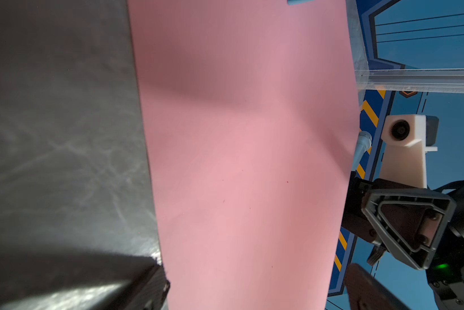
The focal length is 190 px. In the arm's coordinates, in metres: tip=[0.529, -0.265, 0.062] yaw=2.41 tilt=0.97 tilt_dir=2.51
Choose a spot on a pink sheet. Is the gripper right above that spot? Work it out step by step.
Pink sheet: at (244, 67)
Spot straight below the gripper: (205, 242)
Error right in the picture ≈ 0.037 m
Error up in the picture ≈ 0.091 m
Picture right, in the arm's axes = (cos(yaw), sin(yaw)) = (cos(2.41), sin(2.41)) = (-0.744, 0.668)
Picture up, in the arm's axes = (-sin(yaw), cos(yaw)) = (-0.668, -0.744)
Move = error right · picture right + error up · picture up = 0.037 · (-0.744, 0.668) + 0.091 · (-0.668, -0.744) = (-0.088, -0.043) m
New position = tip + move = (0.529, -0.265) + (-0.088, -0.043) = (0.441, -0.308) m
Length of the move = √((-0.088)² + (-0.043)²) = 0.098 m
Lined up (within 0.02 m)? 0.098 ≥ 0.02, so no
